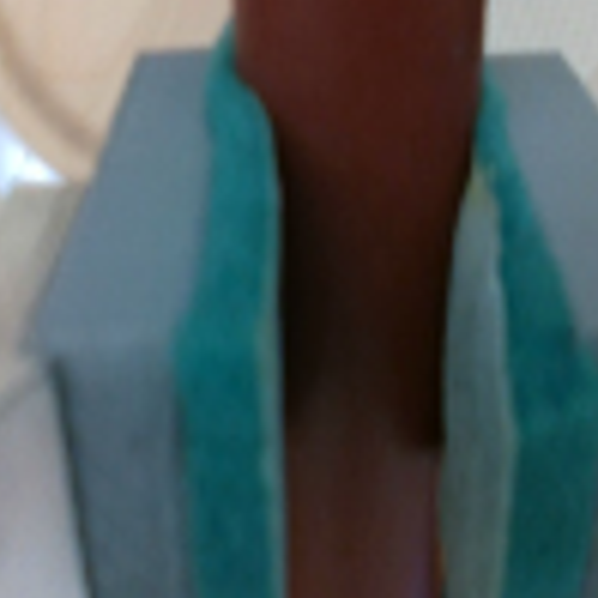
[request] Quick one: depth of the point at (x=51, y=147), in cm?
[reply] Approximately 21.7 cm.
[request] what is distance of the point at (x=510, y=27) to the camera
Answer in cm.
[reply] Approximately 20.6 cm.
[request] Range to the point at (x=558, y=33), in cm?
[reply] Approximately 20.6 cm.
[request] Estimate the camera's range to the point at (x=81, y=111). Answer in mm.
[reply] Approximately 220 mm.
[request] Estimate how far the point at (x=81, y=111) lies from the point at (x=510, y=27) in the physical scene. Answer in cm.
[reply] Approximately 12.6 cm.
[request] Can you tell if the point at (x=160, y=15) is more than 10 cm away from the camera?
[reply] Yes.
